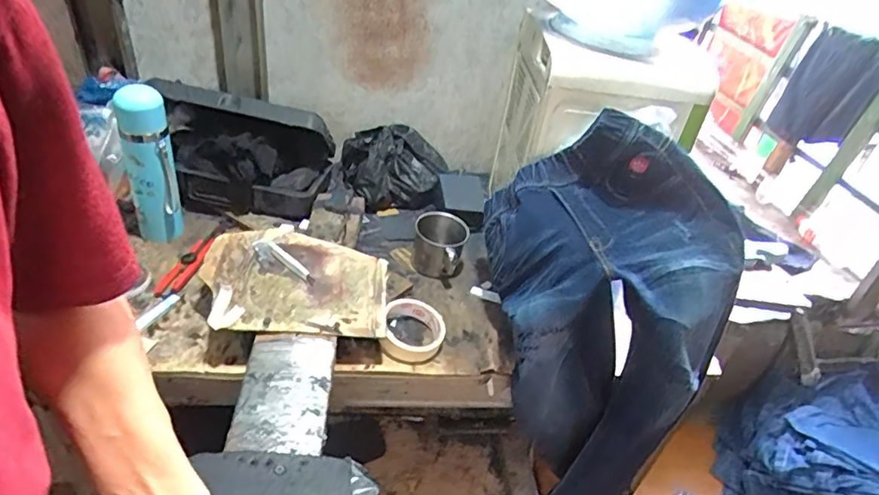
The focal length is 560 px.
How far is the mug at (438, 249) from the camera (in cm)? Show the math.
Endpoints: (441, 211), (441, 279)
Real span ≈ 10.8 cm
Apparent span = 279 - 211 = 68 px
Distance from the camera = focal length * real span / apparent span = 560 * 10.8 / 68 = 88.9 cm
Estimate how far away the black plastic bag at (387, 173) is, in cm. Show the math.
Endpoints: (340, 168), (449, 168)
Real span ≈ 19.7 cm
Apparent span = 449 - 340 = 109 px
Distance from the camera = focal length * real span / apparent span = 560 * 19.7 / 109 = 101.2 cm
